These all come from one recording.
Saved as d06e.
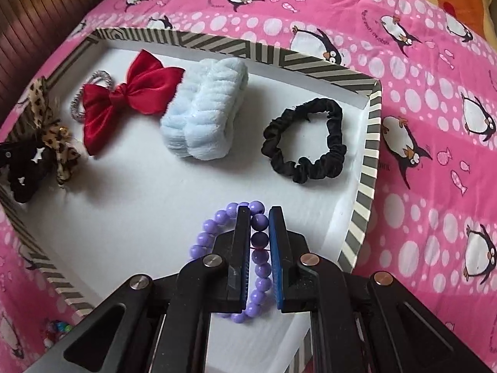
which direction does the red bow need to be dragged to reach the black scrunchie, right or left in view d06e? right
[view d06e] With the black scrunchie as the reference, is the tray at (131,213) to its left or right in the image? left
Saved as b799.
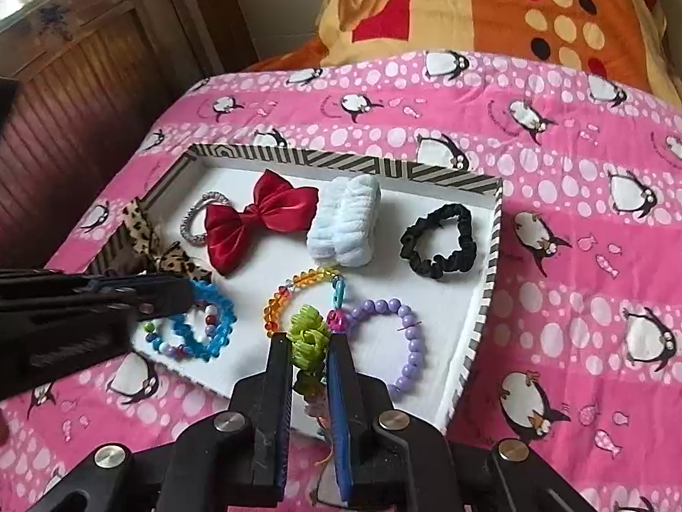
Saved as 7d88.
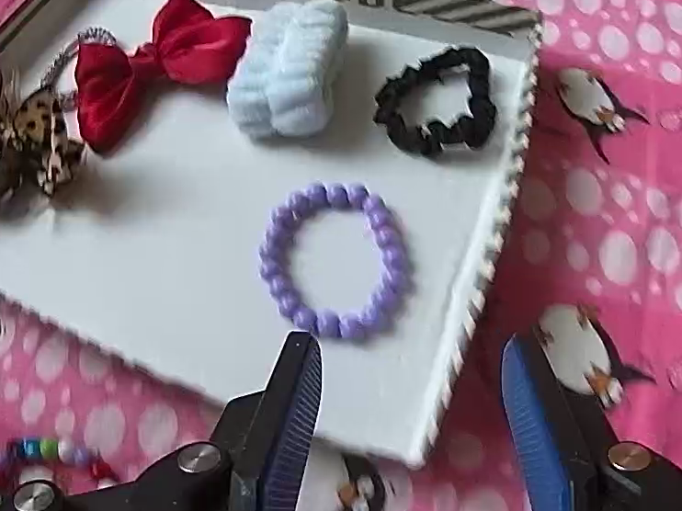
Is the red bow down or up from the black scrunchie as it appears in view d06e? up
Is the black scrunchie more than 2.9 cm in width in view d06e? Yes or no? yes
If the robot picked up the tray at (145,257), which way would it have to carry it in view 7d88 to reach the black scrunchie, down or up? up
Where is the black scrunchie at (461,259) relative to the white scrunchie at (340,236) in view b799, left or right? right
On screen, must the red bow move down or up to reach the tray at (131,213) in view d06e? down
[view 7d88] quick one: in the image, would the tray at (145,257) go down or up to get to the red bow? up
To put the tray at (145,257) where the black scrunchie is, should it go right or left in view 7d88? right
